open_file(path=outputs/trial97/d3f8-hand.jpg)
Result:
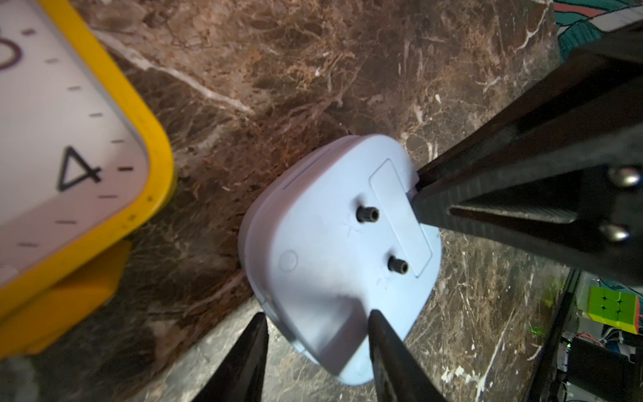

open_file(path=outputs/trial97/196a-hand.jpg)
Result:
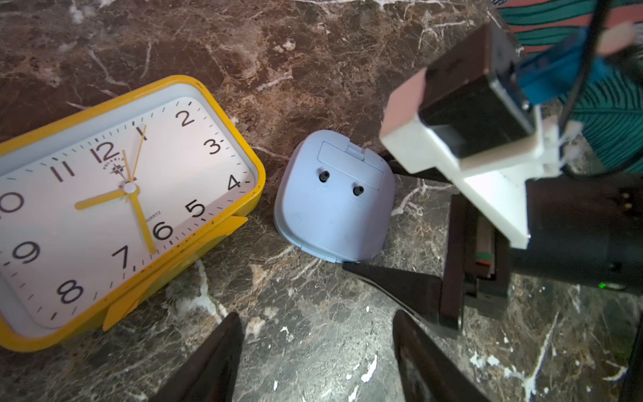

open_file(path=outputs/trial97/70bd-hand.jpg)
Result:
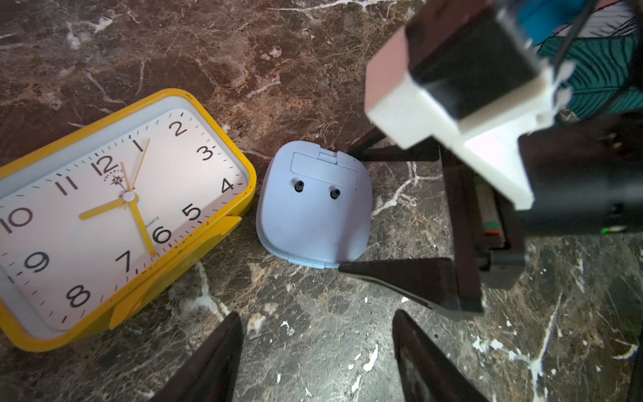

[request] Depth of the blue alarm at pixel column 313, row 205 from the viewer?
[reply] The blue alarm at pixel column 313, row 205 sits about 0.175 meters away.
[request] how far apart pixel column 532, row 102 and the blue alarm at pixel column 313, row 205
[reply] Close to 0.131 meters.
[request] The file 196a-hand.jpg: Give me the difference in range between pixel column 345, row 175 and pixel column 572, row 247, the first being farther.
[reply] Pixel column 345, row 175 sits 0.067 meters further back.
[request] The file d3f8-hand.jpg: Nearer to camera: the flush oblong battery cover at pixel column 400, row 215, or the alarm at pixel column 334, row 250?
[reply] The alarm.
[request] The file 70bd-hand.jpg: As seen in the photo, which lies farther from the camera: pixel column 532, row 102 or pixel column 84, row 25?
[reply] Pixel column 84, row 25, it's more distant.
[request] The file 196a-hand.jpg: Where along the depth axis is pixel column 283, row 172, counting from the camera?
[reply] About 0.208 meters.
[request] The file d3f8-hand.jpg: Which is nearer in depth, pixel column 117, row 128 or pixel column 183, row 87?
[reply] Pixel column 117, row 128 is closer.
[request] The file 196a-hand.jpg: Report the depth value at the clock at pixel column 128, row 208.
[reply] About 0.138 meters from the camera.
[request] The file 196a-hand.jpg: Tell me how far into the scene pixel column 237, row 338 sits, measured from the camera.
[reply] I'd estimate 0.091 meters.
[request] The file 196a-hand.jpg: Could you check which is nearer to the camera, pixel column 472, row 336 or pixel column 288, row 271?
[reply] Pixel column 288, row 271, it seems.
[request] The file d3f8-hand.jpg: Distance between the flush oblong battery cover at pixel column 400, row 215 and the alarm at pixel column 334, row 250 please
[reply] Just about 0.041 meters.
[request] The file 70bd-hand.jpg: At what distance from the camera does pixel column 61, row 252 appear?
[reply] The depth is 0.132 meters.
